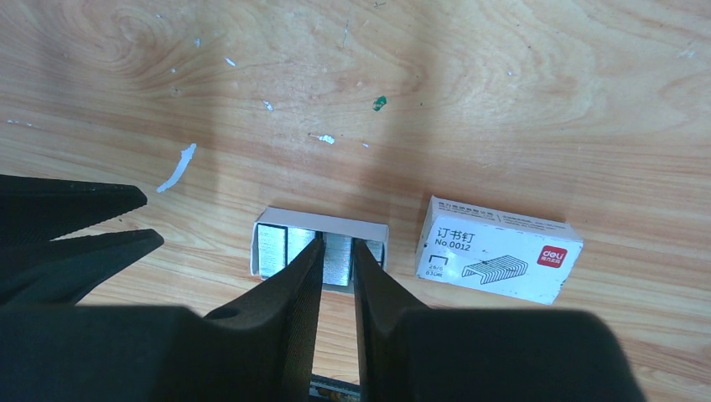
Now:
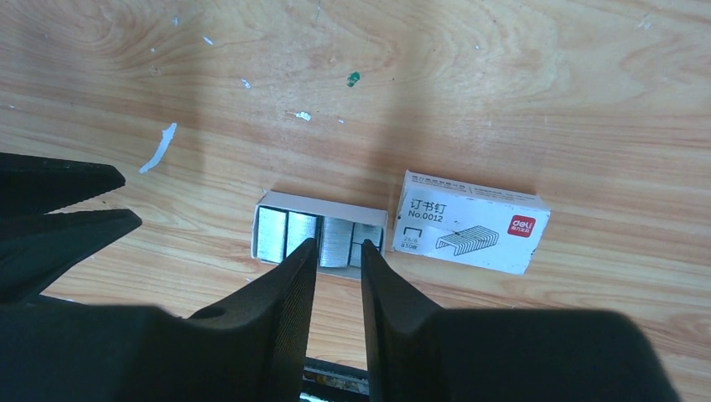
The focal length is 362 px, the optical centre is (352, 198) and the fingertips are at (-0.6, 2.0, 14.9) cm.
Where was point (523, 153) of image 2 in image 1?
[554, 181]
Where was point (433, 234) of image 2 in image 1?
[460, 263]
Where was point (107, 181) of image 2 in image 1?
[130, 201]
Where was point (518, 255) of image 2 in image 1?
[547, 285]
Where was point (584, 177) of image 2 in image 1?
[617, 206]
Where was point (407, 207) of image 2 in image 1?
[433, 235]
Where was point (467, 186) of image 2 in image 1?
[495, 213]
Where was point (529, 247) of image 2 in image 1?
[559, 278]
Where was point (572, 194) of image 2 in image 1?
[603, 222]
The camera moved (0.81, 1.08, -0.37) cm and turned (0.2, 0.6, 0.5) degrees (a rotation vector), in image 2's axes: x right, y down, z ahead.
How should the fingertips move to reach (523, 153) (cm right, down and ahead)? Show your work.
In image 1: (554, 181)
Lens distortion: small
With the camera's turn undone = (554, 181) rotated by (-0.2, -0.6, -0.5) degrees = (549, 181)
Disparity in y = 181 - 153 = 28 px
Pixels from centre = 181 - 198 = -17 px
Depth = (focal length * move down - pixels from centre * move ahead) / disparity = (362 * 1.08 - (-17) * (-0.37)) / 28 = (390.96 - 6.29) / 28 = 384.67 / 28 = 13.7 cm
Right of the camera = (x - centre x) * depth / focal length = (523 - 352) * 13.7 / 362 = 6.5 cm
Down from the camera = (y - centre y) * depth / focal length = (153 - 198) * 13.7 / 362 = -1.7 cm
From the fingertips = (right, down, depth) - fingertips = (6.5, -1.7, 13.7) - (-0.6, 2.0, 14.9) = (7.1, -3.7, -1.2) cm
Would the fingertips close on that exact spot? no
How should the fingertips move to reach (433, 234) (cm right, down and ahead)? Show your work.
In image 1: (460, 263)
Lens distortion: small
With the camera's turn undone = (460, 263) rotated by (-0.2, -0.6, -0.5) degrees = (457, 263)
Disparity in y = 263 - 234 = 29 px
Pixels from centre = 263 - 198 = 65 px
Depth = (focal length * move down - pixels from centre * move ahead) / disparity = (362 * 1.08 - 65 * (-0.37)) / 29 = (390.96 - (-24.05)) / 29 = 415.01 / 29 = 14.3 cm
Right of the camera = (x - centre x) * depth / focal length = (433 - 352) * 14.3 / 362 = 3.2 cm
Down from the camera = (y - centre y) * depth / focal length = (234 - 198) * 14.3 / 362 = 1.4 cm
From the fingertips = (right, down, depth) - fingertips = (3.2, 1.4, 14.3) - (-0.6, 2.0, 14.9) = (3.8, -0.6, -0.6) cm
Would the fingertips close on that exact spot? maybe
